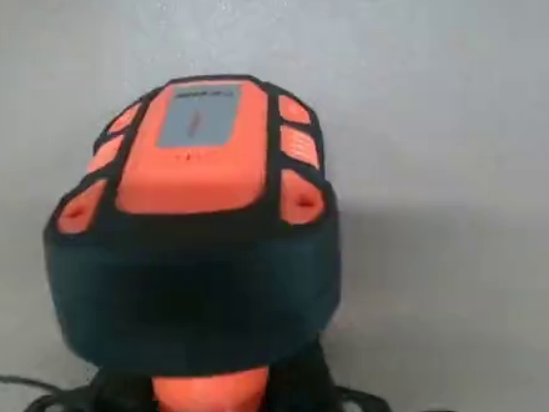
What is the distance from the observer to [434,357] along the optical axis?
19.4 cm

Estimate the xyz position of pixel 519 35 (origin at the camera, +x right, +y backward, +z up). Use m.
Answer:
(0.089, -0.177, 0.062)

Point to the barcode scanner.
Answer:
(192, 230)

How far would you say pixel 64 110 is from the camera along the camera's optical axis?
0.177 meters

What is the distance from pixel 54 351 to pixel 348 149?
141mm

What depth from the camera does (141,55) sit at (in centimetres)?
17.4

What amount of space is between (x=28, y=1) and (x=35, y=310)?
118 mm

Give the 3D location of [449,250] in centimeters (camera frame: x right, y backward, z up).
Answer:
(6.7, -18.8, -1.7)

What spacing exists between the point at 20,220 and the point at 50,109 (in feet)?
0.147

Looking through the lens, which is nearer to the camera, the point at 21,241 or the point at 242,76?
the point at 242,76

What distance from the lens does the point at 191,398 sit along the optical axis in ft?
0.350

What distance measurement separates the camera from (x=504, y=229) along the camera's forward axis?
0.187 meters

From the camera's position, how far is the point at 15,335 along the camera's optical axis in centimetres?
18.9

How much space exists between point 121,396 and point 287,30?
131mm

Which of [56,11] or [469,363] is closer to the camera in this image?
[56,11]

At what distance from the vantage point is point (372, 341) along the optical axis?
193mm

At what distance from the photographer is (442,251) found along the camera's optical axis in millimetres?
188
